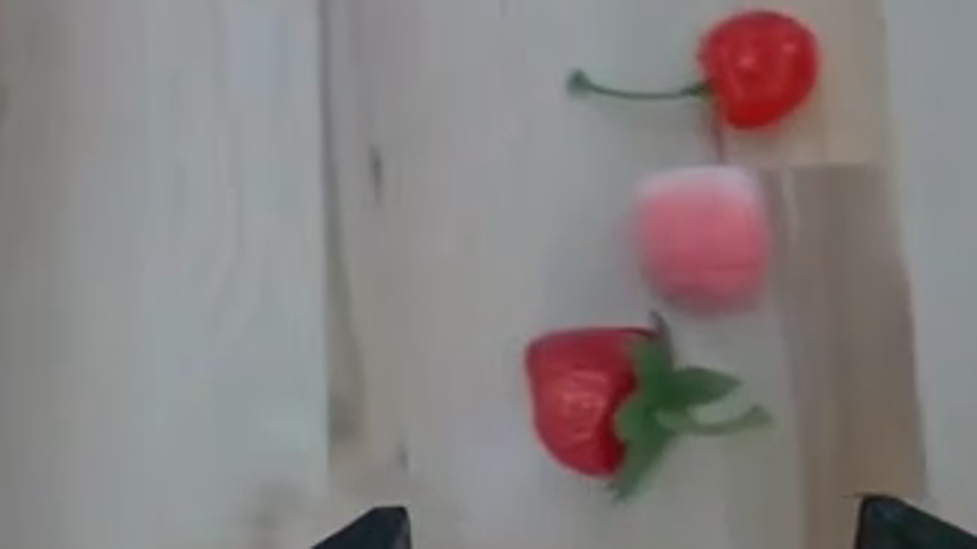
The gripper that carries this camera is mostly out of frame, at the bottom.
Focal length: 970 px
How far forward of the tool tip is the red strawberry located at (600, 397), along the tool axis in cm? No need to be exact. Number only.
8
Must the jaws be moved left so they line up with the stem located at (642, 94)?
No
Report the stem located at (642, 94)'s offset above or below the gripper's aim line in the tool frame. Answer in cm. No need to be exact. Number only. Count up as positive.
4
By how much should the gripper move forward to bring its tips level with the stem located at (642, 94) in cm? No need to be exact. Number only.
14
